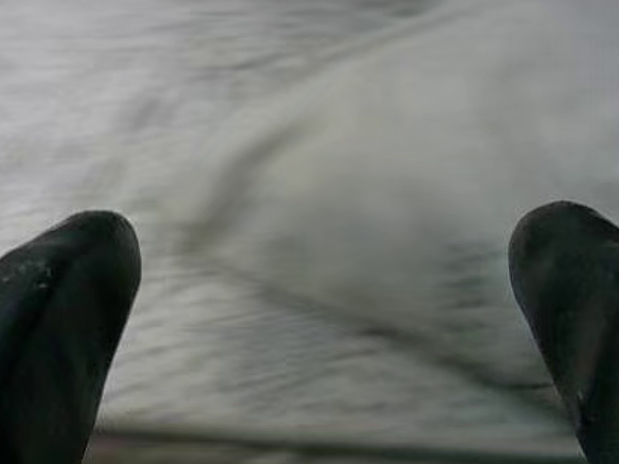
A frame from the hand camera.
depth from camera for the surface at <182, 237>
I need it in inches.
16.4in

depth from camera for the surface at <457, 261>
I need it in inches.
11.3in

What is the distance between the camera and the surface at <547, 101>? I need it in inches.
10.9in

ok so the surface at <130, 178> and the surface at <92, 113>, which one is further away from the camera in this shot
the surface at <92, 113>

